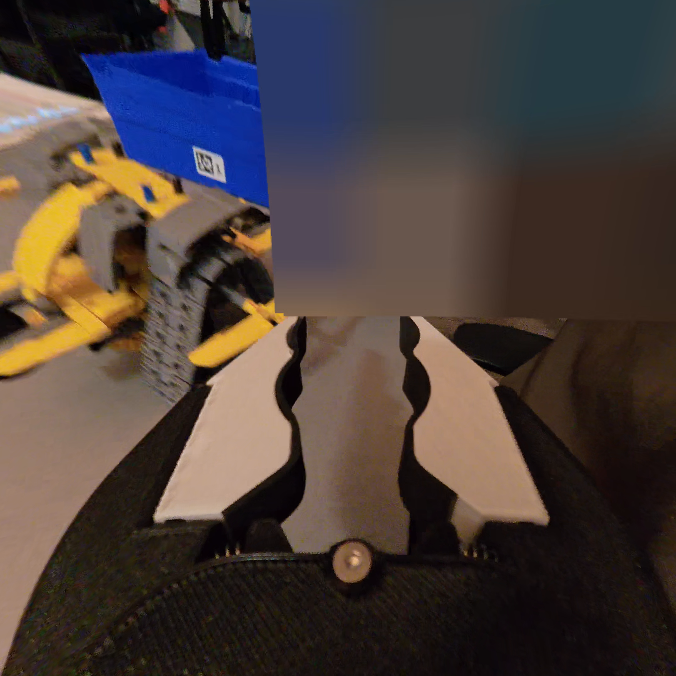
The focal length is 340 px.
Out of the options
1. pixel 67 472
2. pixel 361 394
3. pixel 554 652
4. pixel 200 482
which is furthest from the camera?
pixel 361 394

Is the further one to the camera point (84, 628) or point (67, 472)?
point (67, 472)

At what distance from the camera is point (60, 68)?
1.63m

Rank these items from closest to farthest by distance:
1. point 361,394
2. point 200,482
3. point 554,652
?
point 554,652
point 200,482
point 361,394

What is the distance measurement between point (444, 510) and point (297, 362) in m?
0.06

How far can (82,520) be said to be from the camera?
0.207 feet

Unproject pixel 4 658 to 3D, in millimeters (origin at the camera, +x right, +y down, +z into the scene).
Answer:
(-138, 134, 143)

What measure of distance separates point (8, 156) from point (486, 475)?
1.993 ft

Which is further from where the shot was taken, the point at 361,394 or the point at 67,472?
the point at 361,394

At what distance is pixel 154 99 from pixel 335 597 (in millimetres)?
506

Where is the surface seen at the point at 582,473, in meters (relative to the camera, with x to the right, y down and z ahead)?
(0.052, 0.029, 0.066)

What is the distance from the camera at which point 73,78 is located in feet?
5.66

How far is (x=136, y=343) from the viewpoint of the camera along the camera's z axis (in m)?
0.23

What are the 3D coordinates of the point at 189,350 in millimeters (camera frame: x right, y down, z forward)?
(-79, 8, 188)

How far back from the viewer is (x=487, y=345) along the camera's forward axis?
44.0cm

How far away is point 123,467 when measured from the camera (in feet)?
0.24

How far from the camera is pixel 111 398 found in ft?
0.76

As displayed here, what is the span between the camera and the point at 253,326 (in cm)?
17.9

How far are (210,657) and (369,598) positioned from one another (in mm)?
21

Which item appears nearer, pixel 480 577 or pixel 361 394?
pixel 480 577

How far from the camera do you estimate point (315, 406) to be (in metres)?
0.25

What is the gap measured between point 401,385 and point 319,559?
0.744ft

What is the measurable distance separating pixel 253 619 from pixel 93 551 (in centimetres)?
3.2
